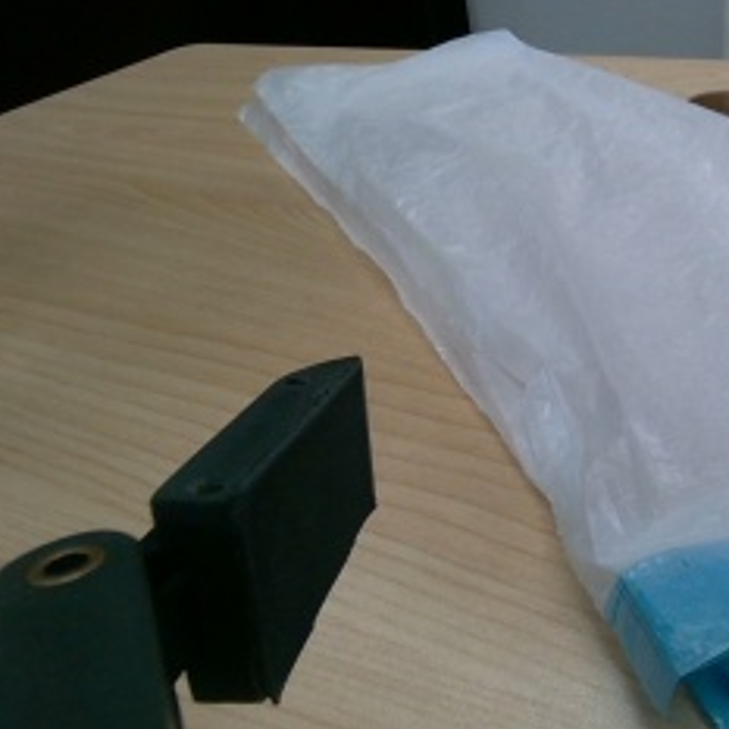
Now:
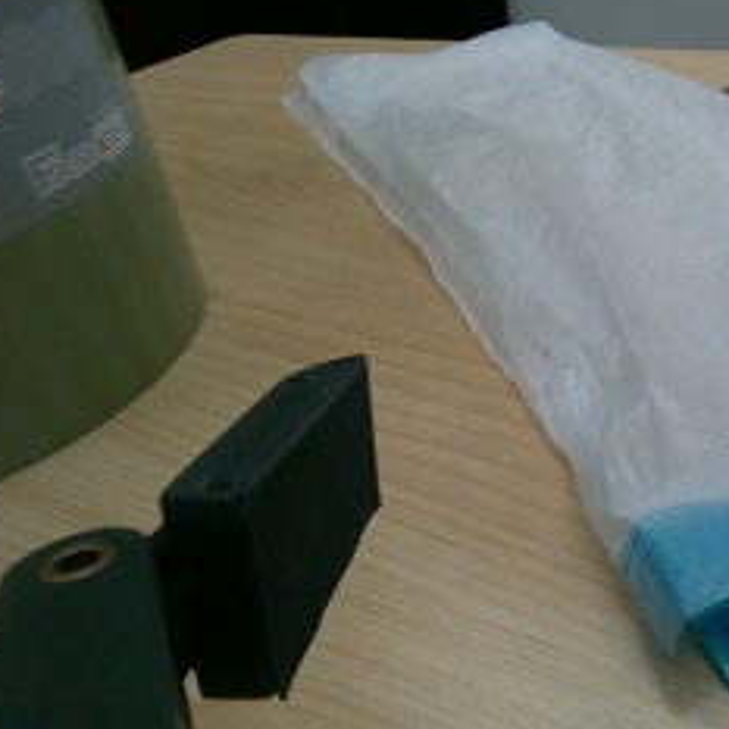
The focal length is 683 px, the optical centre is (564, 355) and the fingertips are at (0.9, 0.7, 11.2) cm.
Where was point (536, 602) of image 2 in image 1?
[519, 655]
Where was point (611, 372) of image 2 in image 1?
[589, 405]
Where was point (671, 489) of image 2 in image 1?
[655, 530]
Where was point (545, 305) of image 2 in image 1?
[518, 333]
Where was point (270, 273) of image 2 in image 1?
[228, 301]
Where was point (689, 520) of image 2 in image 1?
[677, 568]
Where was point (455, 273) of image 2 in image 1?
[422, 300]
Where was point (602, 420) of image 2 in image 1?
[581, 458]
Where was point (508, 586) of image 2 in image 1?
[488, 639]
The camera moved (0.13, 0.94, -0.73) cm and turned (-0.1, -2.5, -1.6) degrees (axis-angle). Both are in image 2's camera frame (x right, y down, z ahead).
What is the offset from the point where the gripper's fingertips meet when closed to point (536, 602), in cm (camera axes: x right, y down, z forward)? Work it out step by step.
Match in image 1: (519, 655)
Lens distortion: small
Without the rotation = (519, 655) rotated by (0.1, 2.5, 1.6) degrees = (541, 652)
Disparity in y = 652 − 602 = 50 px
Pixels from centre = 652 − 355 = 297 px
Depth = (focal length × move down − pixels from centre × move ahead) ÷ disparity = (683 × 0.94 − 297 × (-0.73)) ÷ 50 = (642.02 − (-216.81)) ÷ 50 = 858.83 ÷ 50 = 17.2 cm
Right of the camera = (x − centre x) × depth ÷ focal length = (536 − 564) × 17.2 ÷ 683 = -0.7 cm
Down from the camera = (y − centre y) × depth ÷ focal length = (602 − 355) × 17.2 ÷ 683 = 6.2 cm
Offset = (right, down, depth) − fingertips = (-0.7, 6.2, 17.2) − (0.9, 0.7, 11.2) = (-1.6, 5.5, 6.0) cm
Between the fingers? no
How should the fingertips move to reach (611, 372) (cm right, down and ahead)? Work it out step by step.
Match in image 1: (589, 405)
Lens distortion: small
Without the rotation = (589, 405) rotated by (0.1, 2.5, 1.6) degrees = (618, 405)
Disparity in y = 405 − 372 = 33 px
Pixels from centre = 405 − 355 = 50 px
Depth = (focal length × move down − pixels from centre × move ahead) ÷ disparity = (683 × 0.94 − 50 × (-0.73)) ÷ 33 = (642.02 − (-36.5)) ÷ 33 = 678.52 ÷ 33 = 20.6 cm
Right of the camera = (x − centre x) × depth ÷ focal length = (611 − 564) × 20.6 ÷ 683 = 1.4 cm
Down from the camera = (y − centre y) × depth ÷ focal length = (372 − 355) × 20.6 ÷ 683 = 0.5 cm
Offset = (right, down, depth) − fingertips = (1.4, 0.5, 20.6) − (0.9, 0.7, 11.2) = (0.5, -0.2, 9.4) cm
Between the fingers? no
